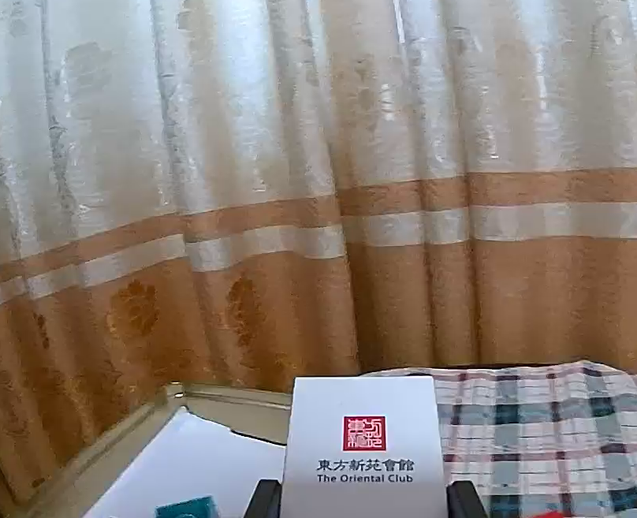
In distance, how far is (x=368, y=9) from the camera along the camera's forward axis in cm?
44.7

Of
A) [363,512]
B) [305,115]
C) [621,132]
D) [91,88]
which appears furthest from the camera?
[91,88]

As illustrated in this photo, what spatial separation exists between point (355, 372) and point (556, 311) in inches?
9.11

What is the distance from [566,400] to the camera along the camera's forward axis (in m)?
0.347

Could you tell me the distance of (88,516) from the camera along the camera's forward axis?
278mm

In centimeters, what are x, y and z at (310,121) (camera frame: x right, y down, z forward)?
(-1.0, -14.0, 47.8)

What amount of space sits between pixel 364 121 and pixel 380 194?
0.078 m

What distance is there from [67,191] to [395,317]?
1.468 ft

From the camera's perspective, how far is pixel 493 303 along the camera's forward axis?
0.456 meters

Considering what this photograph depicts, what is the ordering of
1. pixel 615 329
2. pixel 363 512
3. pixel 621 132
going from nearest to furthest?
pixel 363 512
pixel 621 132
pixel 615 329

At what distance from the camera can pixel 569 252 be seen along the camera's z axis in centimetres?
42.7

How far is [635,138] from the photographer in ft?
1.163

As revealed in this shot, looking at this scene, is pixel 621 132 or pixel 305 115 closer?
pixel 621 132

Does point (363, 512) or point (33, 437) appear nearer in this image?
point (363, 512)

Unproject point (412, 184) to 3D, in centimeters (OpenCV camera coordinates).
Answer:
(9.2, -7.6, 47.6)

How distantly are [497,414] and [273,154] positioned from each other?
0.385 metres

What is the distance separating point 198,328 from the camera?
68.1cm

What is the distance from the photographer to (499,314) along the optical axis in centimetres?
45.7

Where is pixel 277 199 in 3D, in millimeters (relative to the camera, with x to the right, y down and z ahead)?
(-50, -72, 579)

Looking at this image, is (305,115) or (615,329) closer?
(615,329)

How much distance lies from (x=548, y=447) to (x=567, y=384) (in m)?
0.081

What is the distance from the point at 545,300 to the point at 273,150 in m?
0.350

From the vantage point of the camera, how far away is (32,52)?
0.581 m
